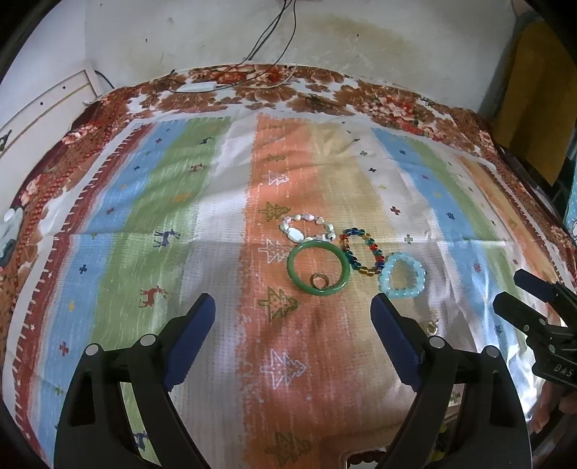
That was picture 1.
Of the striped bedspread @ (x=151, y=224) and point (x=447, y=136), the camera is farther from point (x=447, y=136).
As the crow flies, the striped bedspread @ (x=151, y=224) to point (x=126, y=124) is 48.6 cm.
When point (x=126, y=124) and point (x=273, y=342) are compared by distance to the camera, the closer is point (x=273, y=342).
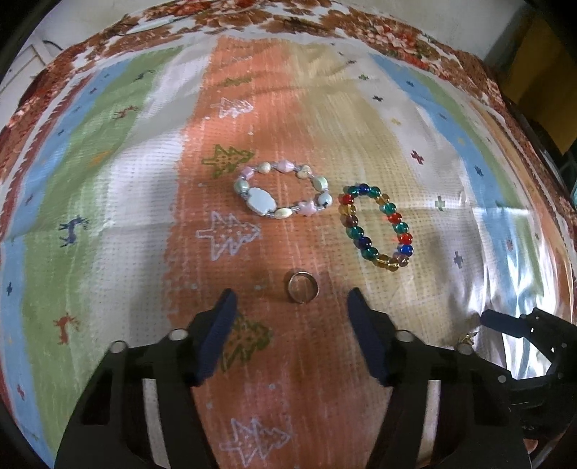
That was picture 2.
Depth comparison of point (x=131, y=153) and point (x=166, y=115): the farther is point (x=166, y=115).
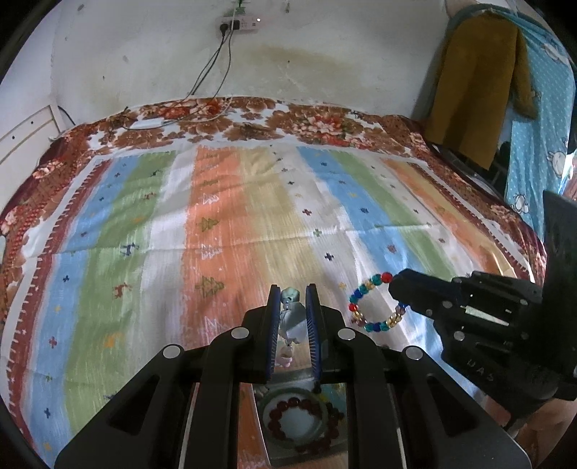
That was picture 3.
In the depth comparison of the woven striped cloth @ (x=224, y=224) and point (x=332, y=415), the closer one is point (x=332, y=415).
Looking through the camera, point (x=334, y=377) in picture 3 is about 6.4 cm away.
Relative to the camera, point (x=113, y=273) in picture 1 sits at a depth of 20.5 cm.
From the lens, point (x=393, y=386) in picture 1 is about 17.0 cm away.
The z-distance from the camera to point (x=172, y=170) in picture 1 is 33.7 cm.
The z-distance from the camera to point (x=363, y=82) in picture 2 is 25.8 cm.
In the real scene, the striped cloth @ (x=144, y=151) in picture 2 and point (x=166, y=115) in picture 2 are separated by 5.8 cm, point to point.
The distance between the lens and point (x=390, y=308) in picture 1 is 9.4 cm.
